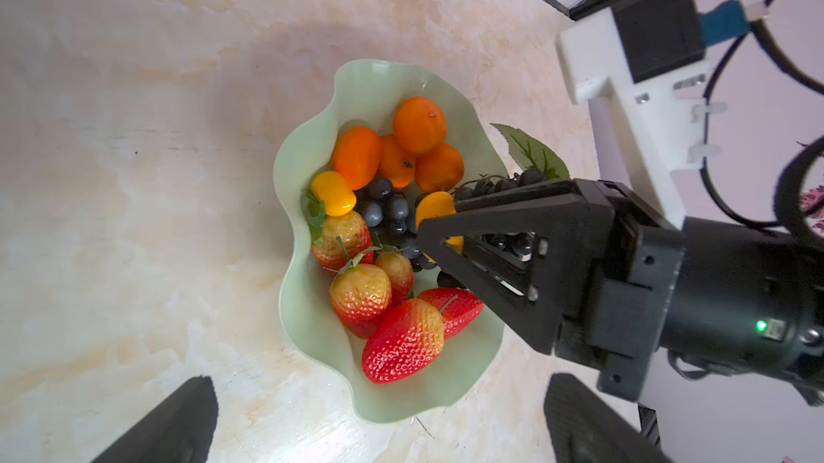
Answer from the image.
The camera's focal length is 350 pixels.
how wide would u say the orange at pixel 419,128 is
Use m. 0.039 m
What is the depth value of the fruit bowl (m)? 0.243 m
